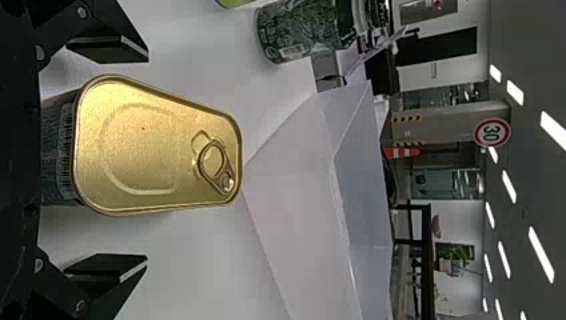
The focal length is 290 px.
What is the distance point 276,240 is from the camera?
28.1 cm

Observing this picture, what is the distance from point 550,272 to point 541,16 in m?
4.075

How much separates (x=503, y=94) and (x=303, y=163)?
814.9 centimetres

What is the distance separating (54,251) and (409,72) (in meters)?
9.553

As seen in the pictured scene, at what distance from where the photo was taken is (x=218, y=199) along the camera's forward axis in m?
0.169

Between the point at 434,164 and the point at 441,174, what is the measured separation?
316mm

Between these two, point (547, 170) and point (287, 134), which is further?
point (547, 170)

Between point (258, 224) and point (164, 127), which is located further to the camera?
point (258, 224)

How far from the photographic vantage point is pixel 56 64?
0.447 feet

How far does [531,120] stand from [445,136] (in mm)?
2033

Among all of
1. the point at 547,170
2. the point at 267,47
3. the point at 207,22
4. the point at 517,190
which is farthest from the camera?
the point at 517,190

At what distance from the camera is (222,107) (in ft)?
0.817

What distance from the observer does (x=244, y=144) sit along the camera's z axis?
278 mm

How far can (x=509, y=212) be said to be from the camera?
20.107 feet

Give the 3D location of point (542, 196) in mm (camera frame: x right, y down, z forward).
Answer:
(4262, 622, 4704)

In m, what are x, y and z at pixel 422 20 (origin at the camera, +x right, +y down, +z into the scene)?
(3.949, -3.939, 8.134)

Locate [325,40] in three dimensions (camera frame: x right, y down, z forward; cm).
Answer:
(4.2, -12.0, 29.1)

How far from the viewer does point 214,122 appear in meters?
0.169

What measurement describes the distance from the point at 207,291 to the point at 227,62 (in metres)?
0.193

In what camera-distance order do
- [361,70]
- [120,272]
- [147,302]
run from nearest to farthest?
1. [120,272]
2. [147,302]
3. [361,70]

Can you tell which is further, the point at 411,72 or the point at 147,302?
the point at 411,72

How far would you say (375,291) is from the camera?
0.473m

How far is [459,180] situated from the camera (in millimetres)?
7998
